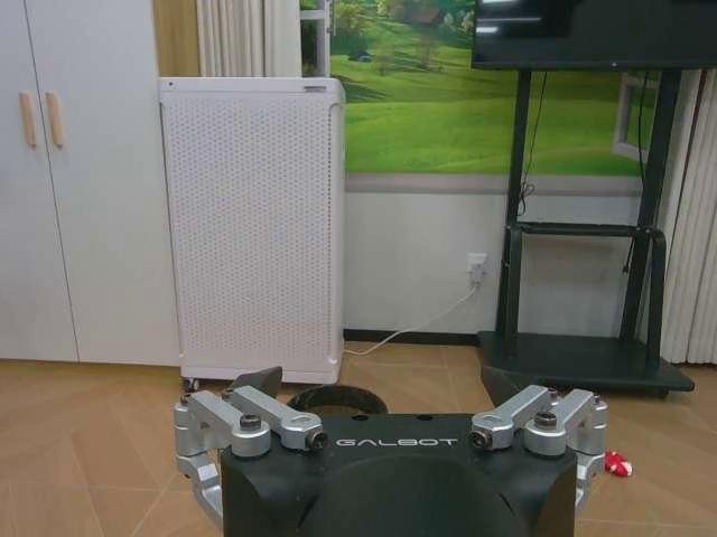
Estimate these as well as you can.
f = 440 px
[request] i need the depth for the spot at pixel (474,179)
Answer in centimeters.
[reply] 183 cm
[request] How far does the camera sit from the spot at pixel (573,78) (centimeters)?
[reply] 170 cm
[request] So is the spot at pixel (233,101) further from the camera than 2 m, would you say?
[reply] no
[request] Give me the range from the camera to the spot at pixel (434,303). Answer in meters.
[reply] 1.97 m
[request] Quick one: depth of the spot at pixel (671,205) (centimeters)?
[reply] 168 cm
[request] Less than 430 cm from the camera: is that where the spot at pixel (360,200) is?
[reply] yes
